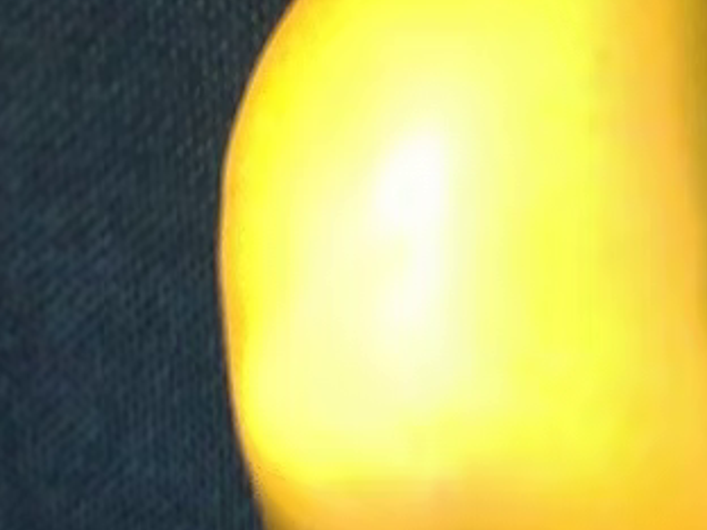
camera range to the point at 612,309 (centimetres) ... 13.6
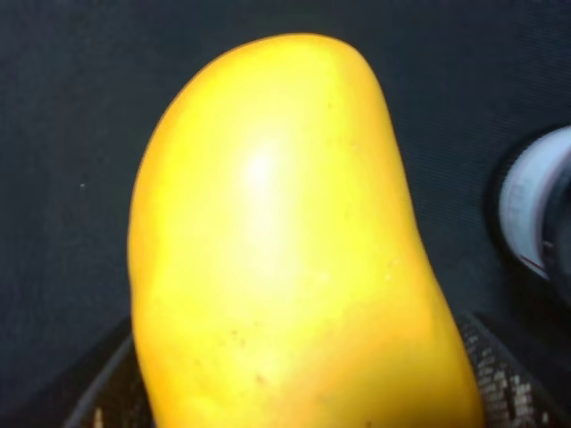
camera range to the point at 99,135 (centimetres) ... 30.5
